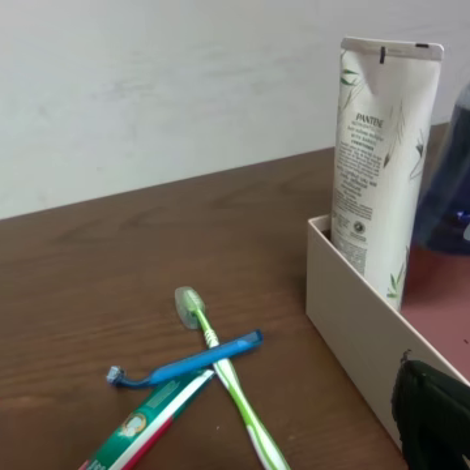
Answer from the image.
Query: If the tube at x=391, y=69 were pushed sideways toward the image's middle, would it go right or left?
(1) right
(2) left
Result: 2
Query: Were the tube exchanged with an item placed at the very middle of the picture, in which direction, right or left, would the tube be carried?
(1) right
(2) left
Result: 2
